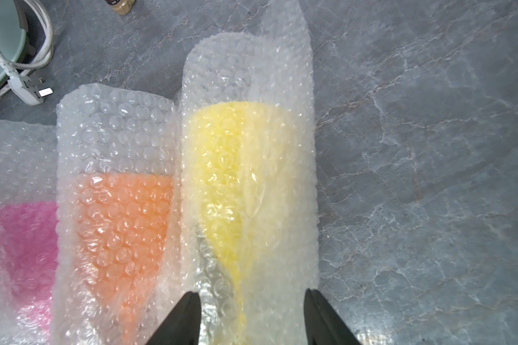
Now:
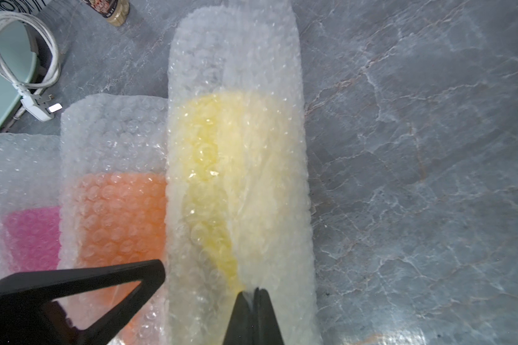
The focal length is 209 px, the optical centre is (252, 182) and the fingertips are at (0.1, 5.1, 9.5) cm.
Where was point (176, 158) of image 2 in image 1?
[196, 162]
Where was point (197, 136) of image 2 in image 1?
[218, 145]
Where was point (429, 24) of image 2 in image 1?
[432, 59]
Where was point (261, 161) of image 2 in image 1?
[277, 170]
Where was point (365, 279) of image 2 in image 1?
[362, 287]
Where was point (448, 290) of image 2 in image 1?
[433, 300]
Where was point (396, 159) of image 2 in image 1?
[395, 180]
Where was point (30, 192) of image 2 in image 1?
[27, 185]
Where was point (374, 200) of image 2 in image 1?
[374, 215]
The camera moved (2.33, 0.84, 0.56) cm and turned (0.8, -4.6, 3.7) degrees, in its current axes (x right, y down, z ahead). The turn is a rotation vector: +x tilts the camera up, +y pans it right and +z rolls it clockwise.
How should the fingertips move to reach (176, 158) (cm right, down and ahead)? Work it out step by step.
Same point in image 1: (196, 162)
Lens distortion: small
Without the rotation = (196, 162) rotated by (-0.8, 4.6, -3.7) degrees = (213, 168)
Parallax in x = 213 - 176 = 37 px
Pixels from centre = 213 - 252 = -39 px
Depth = (focal length * move right - pixels from centre * move ahead) / parallax = (209 * 2.33 - (-39) * 0.56) / 37 = (486.97 - (-21.84)) / 37 = 508.81 / 37 = 13.8 cm
Right of the camera = (x - centre x) * depth / focal length = (176 - 252) * 13.8 / 209 = -5.0 cm
Down from the camera = (y - centre y) * depth / focal length = (158 - 182) * 13.8 / 209 = -1.6 cm
From the fingertips = (right, down, depth) - fingertips = (-5.0, -1.6, 13.8) - (0.1, 5.1, 9.5) = (-5.1, -6.7, 4.3) cm
Between the fingers? no
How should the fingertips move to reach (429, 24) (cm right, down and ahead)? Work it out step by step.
Same point in image 1: (432, 59)
Lens distortion: small
Without the rotation = (432, 59) rotated by (-0.8, 4.6, -3.7) degrees = (453, 41)
Parallax in x = 453 - 429 = 24 px
Pixels from centre = 453 - 252 = 201 px
Depth = (focal length * move right - pixels from centre * move ahead) / parallax = (209 * 2.33 - 201 * 0.56) / 24 = (486.97 - 112.56) / 24 = 374.41 / 24 = 15.6 cm
Right of the camera ~ 13.3 cm
Down from the camera ~ -11.1 cm
From the fingertips = (right, down, depth) - fingertips = (13.3, -11.1, 15.6) - (0.1, 5.1, 9.5) = (13.2, -16.2, 6.1) cm
Between the fingers? no
